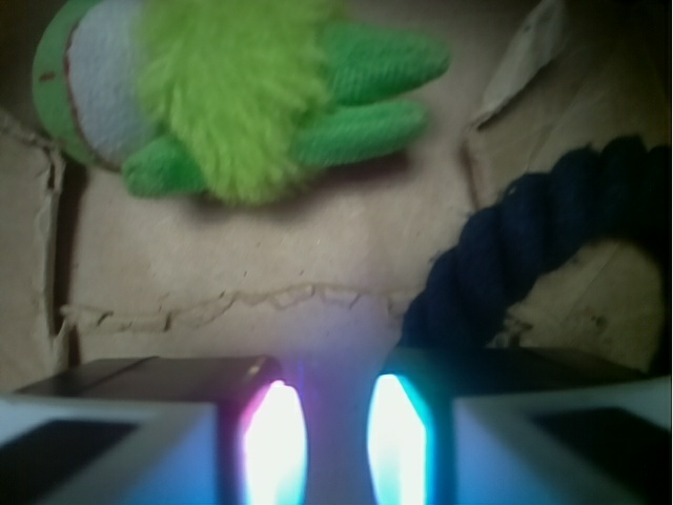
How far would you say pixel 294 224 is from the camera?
0.085 meters

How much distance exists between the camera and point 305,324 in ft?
0.270

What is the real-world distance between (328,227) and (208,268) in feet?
0.101

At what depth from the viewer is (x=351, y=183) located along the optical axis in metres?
0.085

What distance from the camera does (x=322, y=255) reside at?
84 millimetres

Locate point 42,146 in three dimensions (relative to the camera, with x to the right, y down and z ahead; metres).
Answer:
(-0.072, -0.029, 0.084)

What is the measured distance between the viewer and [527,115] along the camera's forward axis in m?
0.079

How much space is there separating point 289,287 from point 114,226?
4.7 centimetres

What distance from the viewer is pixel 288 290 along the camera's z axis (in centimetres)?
8.3

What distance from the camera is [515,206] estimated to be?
7.2 centimetres

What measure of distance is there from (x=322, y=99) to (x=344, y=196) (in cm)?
2.8

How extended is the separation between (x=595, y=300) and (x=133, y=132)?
0.106 meters

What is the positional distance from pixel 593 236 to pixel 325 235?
60 mm

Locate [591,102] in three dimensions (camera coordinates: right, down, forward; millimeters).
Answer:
(66, -37, 78)

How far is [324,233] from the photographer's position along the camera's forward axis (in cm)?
8.5

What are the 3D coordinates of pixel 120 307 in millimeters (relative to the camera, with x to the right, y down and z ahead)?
(-49, 12, 83)

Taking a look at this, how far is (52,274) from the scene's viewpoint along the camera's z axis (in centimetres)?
8.4

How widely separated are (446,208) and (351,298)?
3.1 cm
